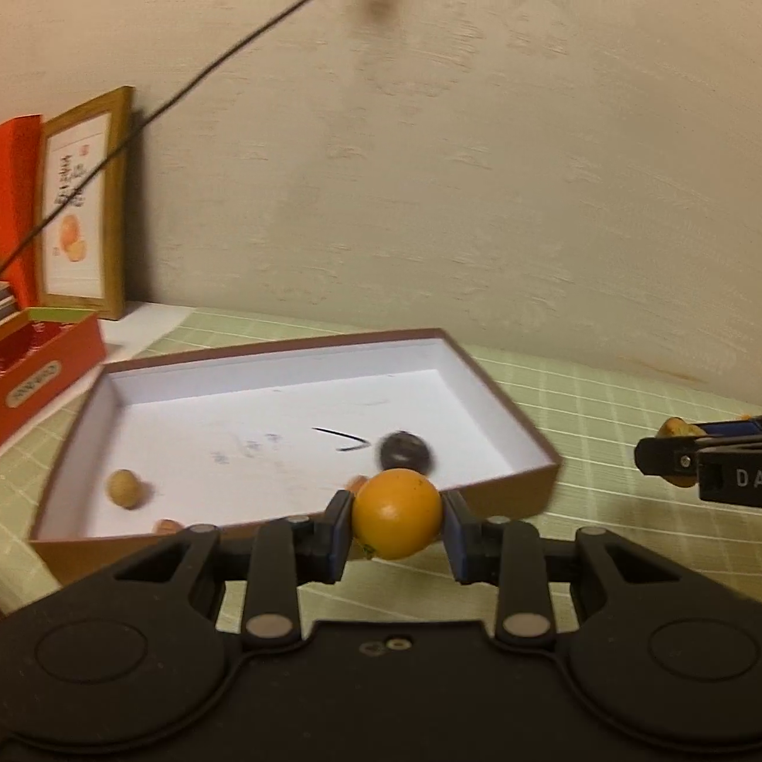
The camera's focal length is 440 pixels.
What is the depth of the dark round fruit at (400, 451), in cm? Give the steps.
Real span ≈ 3.8 cm
Endpoints: (378, 448), (431, 455)
Apparent span = √((431 − 378)² + (455 − 448)²) = 53 px
Distance from the camera = focal length × real span / apparent span = 440 × 3.8 / 53 = 31.5 cm
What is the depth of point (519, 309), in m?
0.49
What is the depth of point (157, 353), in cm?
45.2
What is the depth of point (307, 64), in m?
0.39
